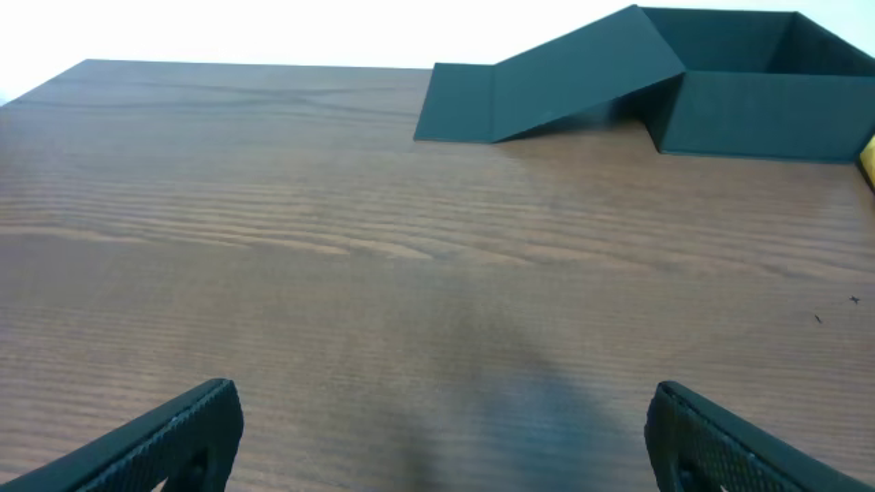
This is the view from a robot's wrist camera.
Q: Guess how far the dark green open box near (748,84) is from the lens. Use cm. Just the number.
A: 38.1
